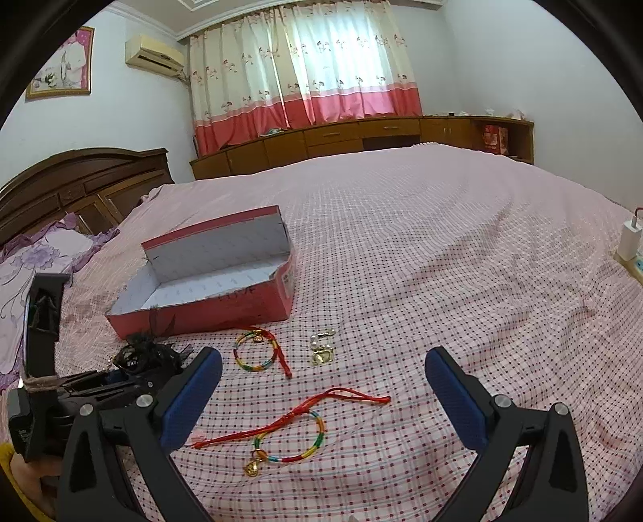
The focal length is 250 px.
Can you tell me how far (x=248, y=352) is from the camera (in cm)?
21.9

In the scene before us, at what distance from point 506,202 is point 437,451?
48.2cm

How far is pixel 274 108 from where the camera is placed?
6.513 ft

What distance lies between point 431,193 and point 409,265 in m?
0.296

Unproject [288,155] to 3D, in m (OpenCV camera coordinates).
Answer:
(-0.310, -1.126, 2.046)

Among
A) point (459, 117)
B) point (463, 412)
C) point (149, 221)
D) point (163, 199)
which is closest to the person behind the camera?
point (463, 412)

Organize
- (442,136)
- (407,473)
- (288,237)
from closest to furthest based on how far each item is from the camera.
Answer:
(407,473) → (288,237) → (442,136)

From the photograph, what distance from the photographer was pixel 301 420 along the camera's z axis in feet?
0.501

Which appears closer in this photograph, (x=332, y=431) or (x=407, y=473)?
(x=407, y=473)

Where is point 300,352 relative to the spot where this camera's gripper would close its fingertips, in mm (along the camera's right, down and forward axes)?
(-21, 30, 85)

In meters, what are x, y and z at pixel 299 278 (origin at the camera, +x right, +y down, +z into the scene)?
(-0.030, 0.000, 0.322)

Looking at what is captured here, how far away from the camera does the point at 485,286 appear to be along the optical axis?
0.222m

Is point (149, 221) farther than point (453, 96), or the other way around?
point (453, 96)

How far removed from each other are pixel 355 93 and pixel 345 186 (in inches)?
87.04

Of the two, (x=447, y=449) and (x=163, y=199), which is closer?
(x=447, y=449)

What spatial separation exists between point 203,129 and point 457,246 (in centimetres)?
263.9

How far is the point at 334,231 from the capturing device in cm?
41.2

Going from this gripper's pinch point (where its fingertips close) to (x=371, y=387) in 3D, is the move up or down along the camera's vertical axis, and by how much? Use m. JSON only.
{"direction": "down", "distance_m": 0.042}

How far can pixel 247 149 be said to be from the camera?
199.7 centimetres

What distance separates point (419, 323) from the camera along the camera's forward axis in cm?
21.2

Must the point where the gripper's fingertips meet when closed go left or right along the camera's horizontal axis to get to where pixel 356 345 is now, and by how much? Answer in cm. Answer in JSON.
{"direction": "right", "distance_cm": 2.8}

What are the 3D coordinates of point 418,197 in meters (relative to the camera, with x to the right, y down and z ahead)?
(0.201, -0.169, 0.469)

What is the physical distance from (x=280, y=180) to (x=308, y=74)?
1.937 metres

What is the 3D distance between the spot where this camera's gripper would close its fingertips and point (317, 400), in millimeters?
62

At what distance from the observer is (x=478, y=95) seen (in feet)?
5.406

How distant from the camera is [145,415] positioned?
52mm

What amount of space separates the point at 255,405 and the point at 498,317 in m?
0.214
